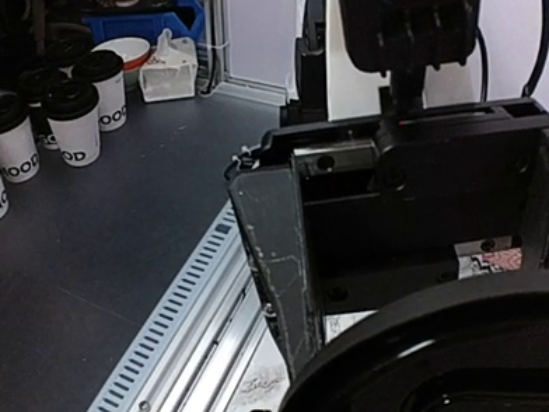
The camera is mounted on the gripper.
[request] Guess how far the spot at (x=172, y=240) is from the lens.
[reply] It's 61.3 cm away.
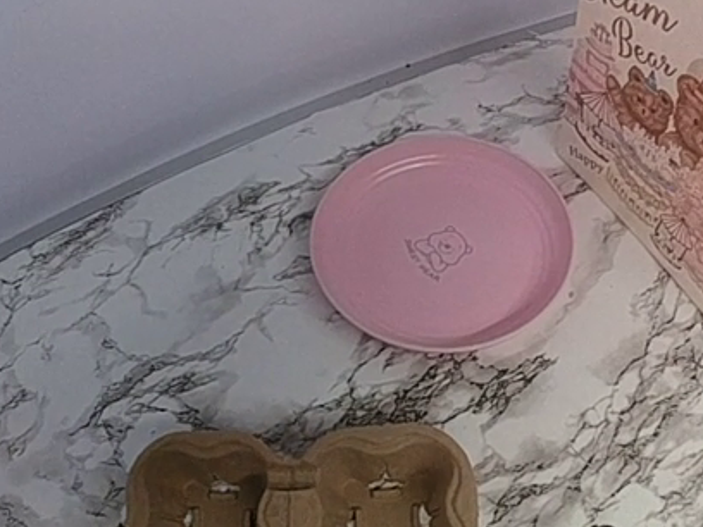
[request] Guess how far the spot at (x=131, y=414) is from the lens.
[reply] It's 40.4 cm away.
